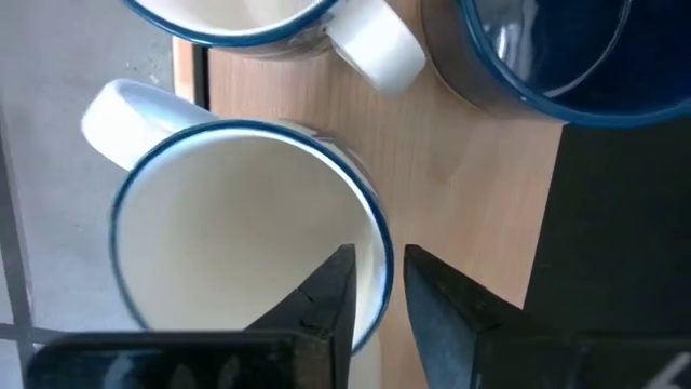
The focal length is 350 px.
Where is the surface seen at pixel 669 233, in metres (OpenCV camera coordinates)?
(0.230, 0.026, 0.247)

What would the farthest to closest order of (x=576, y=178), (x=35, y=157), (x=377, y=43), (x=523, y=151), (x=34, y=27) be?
(x=35, y=157) > (x=34, y=27) > (x=576, y=178) > (x=523, y=151) > (x=377, y=43)

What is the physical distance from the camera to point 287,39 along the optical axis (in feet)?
0.305

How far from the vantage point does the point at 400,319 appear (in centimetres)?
22.6

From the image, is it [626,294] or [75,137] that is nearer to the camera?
[626,294]

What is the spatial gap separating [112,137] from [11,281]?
1.606 meters

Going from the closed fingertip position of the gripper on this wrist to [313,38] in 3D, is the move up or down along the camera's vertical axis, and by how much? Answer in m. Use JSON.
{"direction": "up", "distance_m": 0.069}

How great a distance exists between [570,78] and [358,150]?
0.382 feet

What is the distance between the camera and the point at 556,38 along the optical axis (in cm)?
17.9

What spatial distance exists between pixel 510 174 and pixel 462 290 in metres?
0.144

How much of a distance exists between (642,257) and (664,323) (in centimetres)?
6.1

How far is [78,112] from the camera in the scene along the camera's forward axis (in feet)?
3.459

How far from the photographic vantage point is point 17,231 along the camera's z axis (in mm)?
1175

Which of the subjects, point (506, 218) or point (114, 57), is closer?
point (506, 218)

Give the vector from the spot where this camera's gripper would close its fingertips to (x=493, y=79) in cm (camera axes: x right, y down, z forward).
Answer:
(3.7, -5.7, 0.3)

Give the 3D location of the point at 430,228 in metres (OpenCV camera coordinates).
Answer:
(0.049, 0.018, 0.209)

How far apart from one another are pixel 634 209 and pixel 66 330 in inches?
65.81

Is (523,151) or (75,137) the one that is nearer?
(523,151)

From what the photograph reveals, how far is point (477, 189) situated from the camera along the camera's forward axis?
201 mm

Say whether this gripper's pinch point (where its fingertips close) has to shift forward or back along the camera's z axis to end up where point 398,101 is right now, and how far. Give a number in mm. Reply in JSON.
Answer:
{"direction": "forward", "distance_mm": 81}

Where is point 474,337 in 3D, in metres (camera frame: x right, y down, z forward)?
(0.021, 0.023, 0.058)

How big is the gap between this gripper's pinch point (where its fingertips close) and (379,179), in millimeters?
98

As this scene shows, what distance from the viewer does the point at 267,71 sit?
7.48 inches

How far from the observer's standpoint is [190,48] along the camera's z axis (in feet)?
0.626

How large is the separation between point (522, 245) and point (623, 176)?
0.100 m

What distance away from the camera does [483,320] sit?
0.061 meters

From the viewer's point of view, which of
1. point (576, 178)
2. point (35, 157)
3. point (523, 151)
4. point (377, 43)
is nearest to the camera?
point (377, 43)
